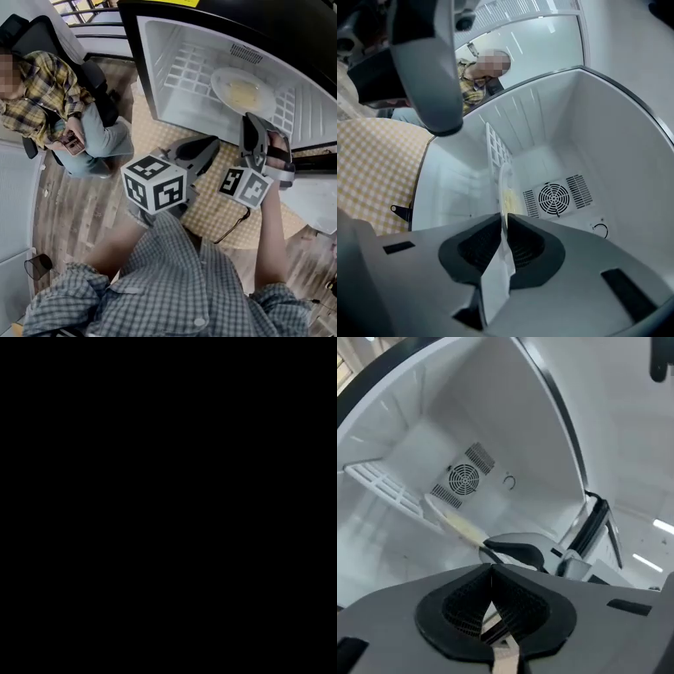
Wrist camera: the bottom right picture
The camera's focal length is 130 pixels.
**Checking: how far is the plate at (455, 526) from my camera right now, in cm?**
About 17.9 cm.

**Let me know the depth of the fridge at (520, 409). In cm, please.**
About 18.4 cm.

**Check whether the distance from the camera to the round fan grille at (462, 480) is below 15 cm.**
Nope.

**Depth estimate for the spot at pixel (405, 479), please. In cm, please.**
About 24.1 cm.

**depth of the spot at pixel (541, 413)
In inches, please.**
About 6.8 in.

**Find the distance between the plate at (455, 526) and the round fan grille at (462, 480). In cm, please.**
About 16.8 cm.

